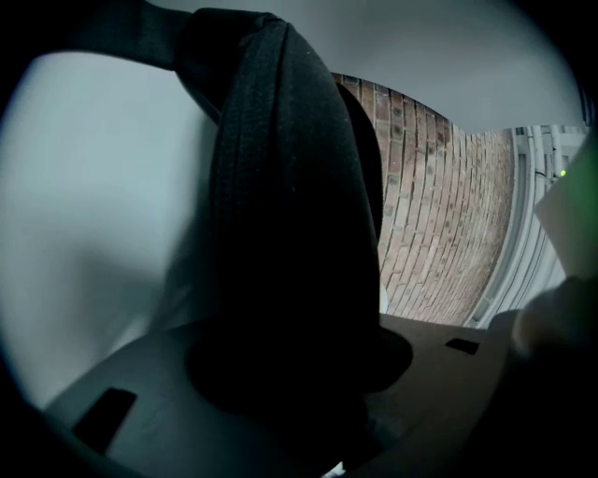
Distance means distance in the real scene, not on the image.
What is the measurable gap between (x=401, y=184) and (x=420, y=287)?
0.53 metres

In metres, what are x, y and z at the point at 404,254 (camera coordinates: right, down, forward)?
(0.435, 0.070, 0.510)

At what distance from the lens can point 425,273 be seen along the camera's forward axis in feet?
1.79

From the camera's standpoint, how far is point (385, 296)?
0.37 metres

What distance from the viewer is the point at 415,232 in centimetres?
48.3

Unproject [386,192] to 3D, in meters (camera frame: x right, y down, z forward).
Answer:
(0.302, -0.158, 0.436)

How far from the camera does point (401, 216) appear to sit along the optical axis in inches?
18.18

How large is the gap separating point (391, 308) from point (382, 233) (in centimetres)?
42.5

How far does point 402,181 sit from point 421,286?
538 mm

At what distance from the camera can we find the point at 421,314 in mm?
638

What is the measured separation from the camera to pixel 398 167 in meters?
0.41

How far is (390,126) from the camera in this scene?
1.195ft

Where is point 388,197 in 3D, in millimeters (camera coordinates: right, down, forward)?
(311, -143, 441)

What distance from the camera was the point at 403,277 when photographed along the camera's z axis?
0.55m

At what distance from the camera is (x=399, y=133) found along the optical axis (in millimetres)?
369

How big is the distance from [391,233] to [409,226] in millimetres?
91

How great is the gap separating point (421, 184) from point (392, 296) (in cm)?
51.2
